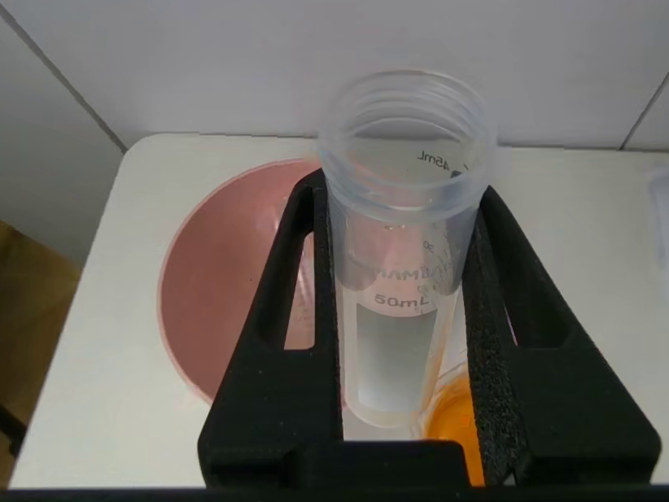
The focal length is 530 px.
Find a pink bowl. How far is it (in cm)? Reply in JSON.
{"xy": [223, 238], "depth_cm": 32.9}
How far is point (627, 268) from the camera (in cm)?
34.7
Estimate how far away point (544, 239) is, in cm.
36.1
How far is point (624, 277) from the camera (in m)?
0.34
